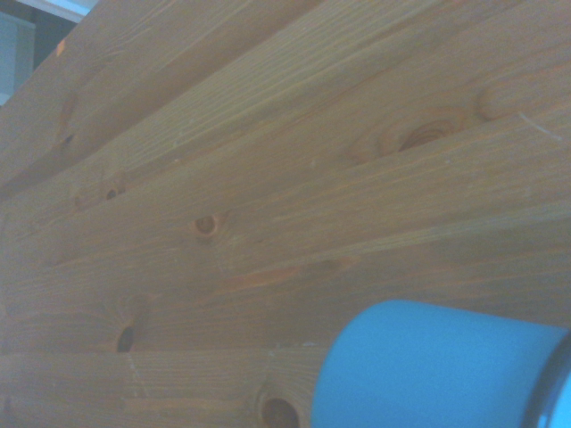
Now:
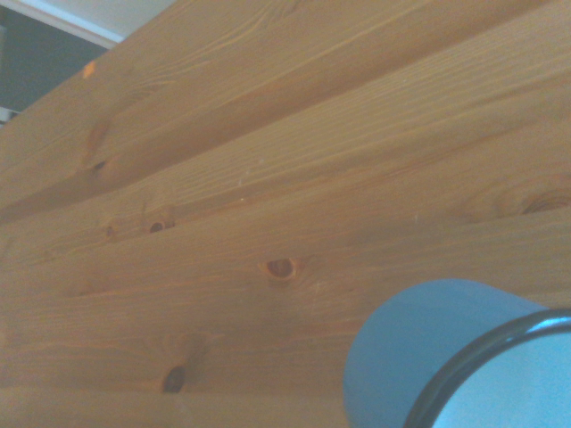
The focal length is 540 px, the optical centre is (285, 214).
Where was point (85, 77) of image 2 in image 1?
[58, 54]
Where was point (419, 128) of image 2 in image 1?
[315, 73]
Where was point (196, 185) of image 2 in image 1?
[141, 150]
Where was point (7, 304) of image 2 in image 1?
[4, 277]
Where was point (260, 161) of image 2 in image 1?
[190, 121]
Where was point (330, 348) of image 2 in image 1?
[244, 300]
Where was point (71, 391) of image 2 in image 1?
[50, 355]
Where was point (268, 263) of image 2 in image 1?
[196, 221]
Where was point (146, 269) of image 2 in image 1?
[104, 236]
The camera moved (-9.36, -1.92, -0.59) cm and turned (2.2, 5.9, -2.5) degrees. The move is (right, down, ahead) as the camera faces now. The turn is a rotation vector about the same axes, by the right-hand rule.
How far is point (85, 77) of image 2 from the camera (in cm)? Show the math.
Same point in image 1: (58, 54)
Lens distortion: small
Without the rotation = (58, 54) rotated by (-2.2, -5.9, 2.5) degrees = (0, 58)
Disparity in x = 0 - 85 = -85 px
Pixels from centre = 0 - 285 = -285 px
Depth = (focal length * move right - pixels from centre * move ahead) / disparity = (540 * (-9.36) - (-285) * (-0.59)) / (-85) = (-5054.4 - 168.15) / (-85) = -5222.55 / (-85) = 61.4 cm
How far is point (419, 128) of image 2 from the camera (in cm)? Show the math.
Same point in image 1: (315, 73)
Lens distortion: small
Without the rotation = (315, 73) rotated by (-2.2, -5.9, 2.5) degrees = (265, 95)
Disparity in x = 265 - 419 = -154 px
Pixels from centre = 265 - 285 = -20 px
Depth = (focal length * move right - pixels from centre * move ahead) / disparity = (540 * (-9.36) - (-20) * (-0.59)) / (-154) = (-5054.4 - 11.8) / (-154) = -5066.2 / (-154) = 32.9 cm
